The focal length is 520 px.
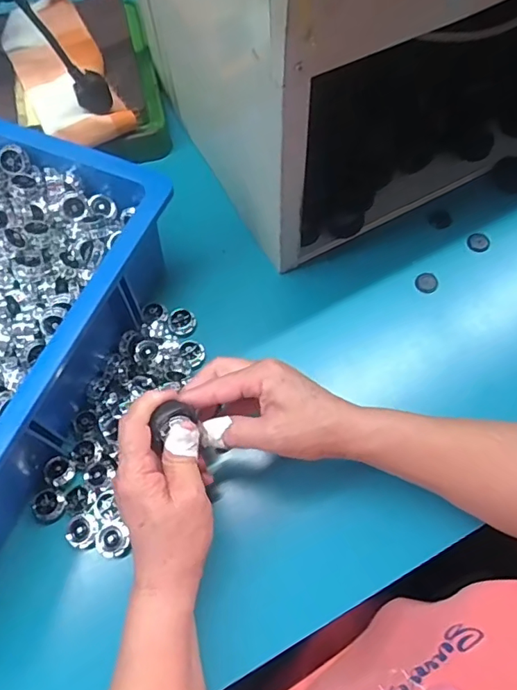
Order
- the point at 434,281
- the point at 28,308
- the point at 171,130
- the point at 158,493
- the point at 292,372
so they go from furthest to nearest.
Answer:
the point at 171,130
the point at 434,281
the point at 28,308
the point at 292,372
the point at 158,493

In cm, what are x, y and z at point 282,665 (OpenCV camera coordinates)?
(2.4, 32.0, 50.9)

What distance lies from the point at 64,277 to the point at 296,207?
209 millimetres

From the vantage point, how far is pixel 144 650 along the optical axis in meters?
0.328

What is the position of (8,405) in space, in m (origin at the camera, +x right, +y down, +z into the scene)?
(-0.176, 0.043, 0.359)

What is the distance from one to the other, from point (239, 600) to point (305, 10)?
0.427 metres

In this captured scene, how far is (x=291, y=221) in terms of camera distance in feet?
1.503

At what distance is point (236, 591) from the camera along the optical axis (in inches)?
17.15

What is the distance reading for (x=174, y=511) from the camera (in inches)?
13.23

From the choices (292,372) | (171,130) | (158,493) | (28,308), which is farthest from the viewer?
(171,130)

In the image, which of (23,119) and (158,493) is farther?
(23,119)

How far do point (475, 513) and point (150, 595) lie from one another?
247 mm

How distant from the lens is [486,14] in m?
0.675

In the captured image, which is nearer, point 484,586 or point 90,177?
point 484,586

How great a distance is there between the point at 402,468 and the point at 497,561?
17.7 centimetres

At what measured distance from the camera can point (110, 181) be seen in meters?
0.472

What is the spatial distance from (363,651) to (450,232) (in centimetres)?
41.4

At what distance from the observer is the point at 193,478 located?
0.353 m

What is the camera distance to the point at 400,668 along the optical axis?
1.033 feet

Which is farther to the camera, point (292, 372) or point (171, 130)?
point (171, 130)

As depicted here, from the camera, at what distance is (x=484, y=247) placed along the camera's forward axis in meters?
0.552

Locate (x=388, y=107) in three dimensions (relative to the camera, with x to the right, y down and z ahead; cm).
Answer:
(13.5, -24.6, 54.5)

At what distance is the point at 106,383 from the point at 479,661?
1.125 ft
